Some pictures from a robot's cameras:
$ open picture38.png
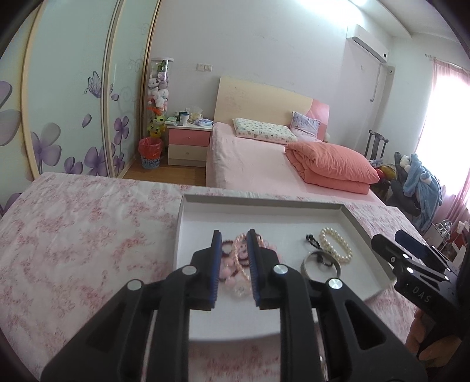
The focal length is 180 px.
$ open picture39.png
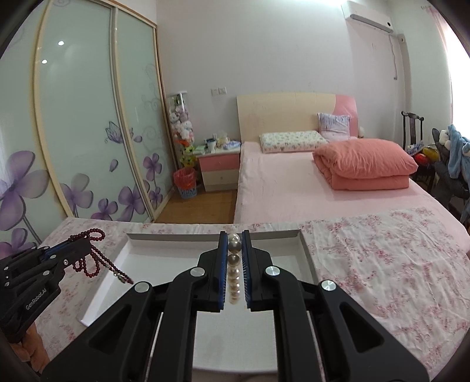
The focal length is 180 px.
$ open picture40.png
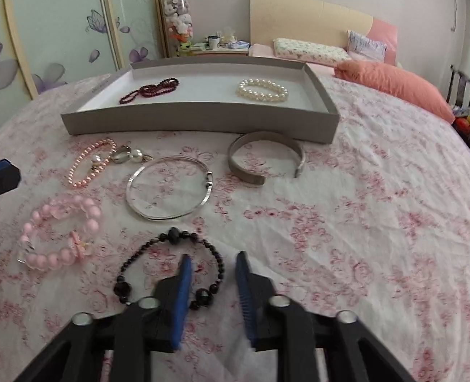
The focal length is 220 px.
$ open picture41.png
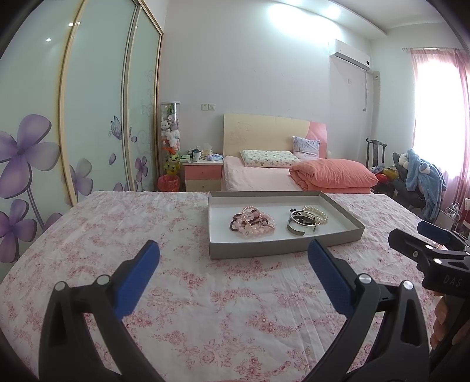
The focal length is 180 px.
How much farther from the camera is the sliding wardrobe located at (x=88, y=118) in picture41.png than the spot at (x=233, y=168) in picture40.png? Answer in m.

0.609

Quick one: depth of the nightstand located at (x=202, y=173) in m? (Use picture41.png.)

2.072

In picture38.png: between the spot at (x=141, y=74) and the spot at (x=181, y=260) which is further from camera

spot at (x=141, y=74)

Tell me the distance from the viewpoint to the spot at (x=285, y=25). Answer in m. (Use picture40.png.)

1.607

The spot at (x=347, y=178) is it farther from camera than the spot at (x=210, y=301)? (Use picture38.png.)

yes

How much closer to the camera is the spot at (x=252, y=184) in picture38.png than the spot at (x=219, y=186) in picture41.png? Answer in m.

1.106

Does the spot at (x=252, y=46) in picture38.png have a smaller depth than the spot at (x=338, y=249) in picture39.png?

no

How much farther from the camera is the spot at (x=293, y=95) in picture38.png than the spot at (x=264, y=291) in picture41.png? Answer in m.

1.691

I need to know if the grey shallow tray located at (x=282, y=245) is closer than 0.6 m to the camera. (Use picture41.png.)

yes

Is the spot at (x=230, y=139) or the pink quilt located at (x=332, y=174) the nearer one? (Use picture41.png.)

pink quilt located at (x=332, y=174)

